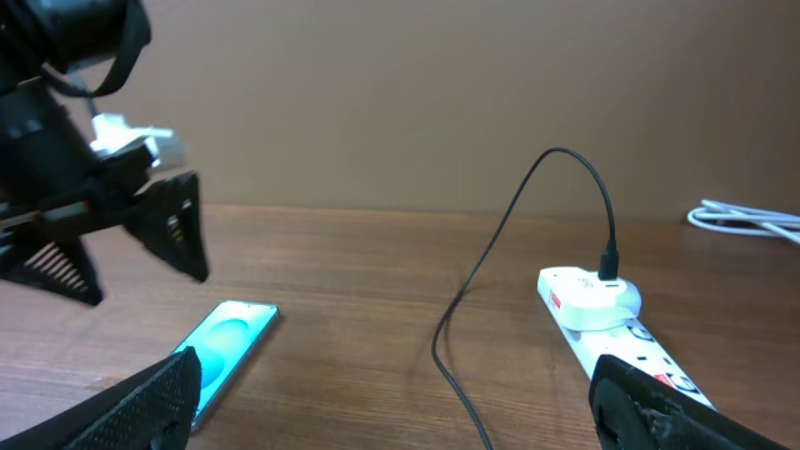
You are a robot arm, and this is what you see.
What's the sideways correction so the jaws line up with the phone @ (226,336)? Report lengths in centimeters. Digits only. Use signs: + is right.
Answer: -15.8
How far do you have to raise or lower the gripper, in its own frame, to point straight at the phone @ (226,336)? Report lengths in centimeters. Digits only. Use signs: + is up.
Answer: -17.9
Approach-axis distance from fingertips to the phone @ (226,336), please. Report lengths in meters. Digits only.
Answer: 0.224
